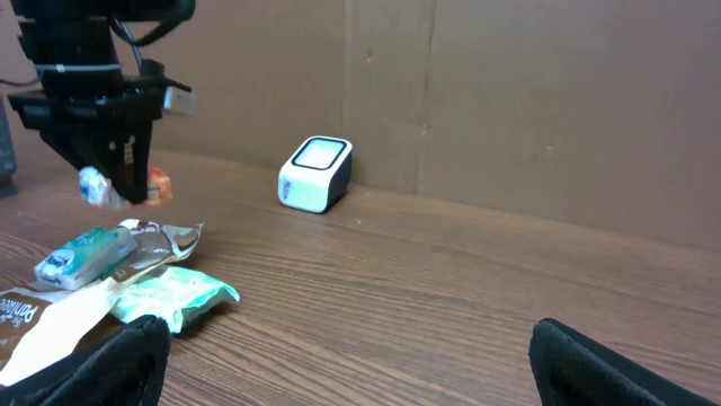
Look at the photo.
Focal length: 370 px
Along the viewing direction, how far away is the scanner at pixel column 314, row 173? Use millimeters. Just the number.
560
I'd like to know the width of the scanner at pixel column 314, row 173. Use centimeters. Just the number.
11.5
